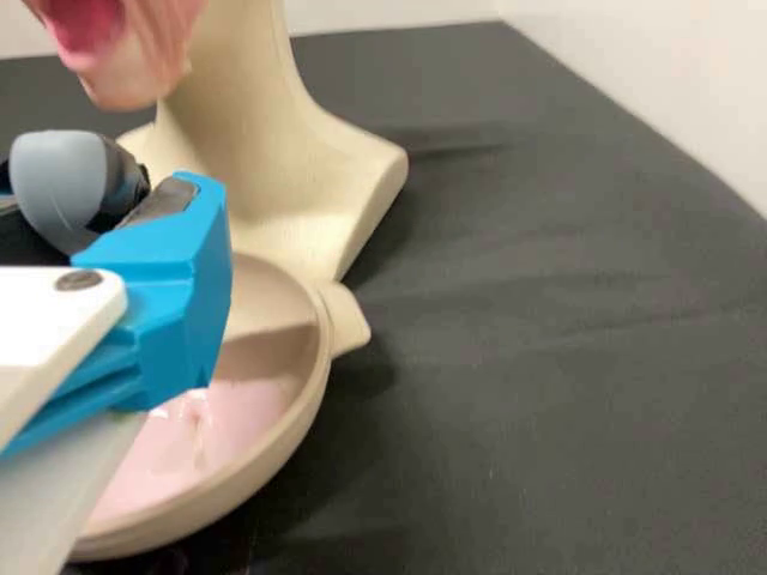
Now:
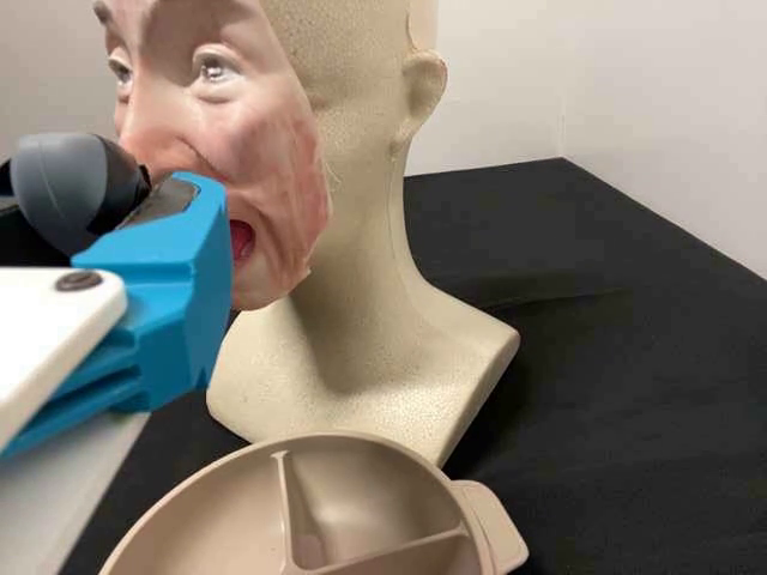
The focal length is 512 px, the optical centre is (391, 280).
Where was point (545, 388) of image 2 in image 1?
[437, 223]
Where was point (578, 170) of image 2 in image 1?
[517, 30]
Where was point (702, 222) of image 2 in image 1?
[620, 77]
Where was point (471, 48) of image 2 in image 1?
out of view
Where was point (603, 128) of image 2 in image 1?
out of view
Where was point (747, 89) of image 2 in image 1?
out of view
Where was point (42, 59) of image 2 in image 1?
out of view
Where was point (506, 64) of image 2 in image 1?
out of view
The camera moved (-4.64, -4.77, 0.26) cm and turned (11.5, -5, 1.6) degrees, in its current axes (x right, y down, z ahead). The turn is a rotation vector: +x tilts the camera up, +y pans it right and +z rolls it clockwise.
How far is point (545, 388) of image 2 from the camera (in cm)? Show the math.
Same point in image 1: (437, 223)
Lens distortion: small
Corrected for the turn = (437, 223) rotated by (-11.5, 5, -1.6) degrees = (482, 324)
Parallax in y = 324 − 388 = -64 px
Pixels from centre = 324 − 280 = 44 px
Depth = (focal length × move down − pixels from centre × move ahead) / parallax = (512 × (-4.77) − 44 × 0.26) / (-64) = (-2442.24 − 11.44) / (-64) = -2453.68 / (-64) = 38.3 cm
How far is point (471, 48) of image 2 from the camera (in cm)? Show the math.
Same point in image 1: out of view, so can't triangulate
Depth ≈ 86.8 cm
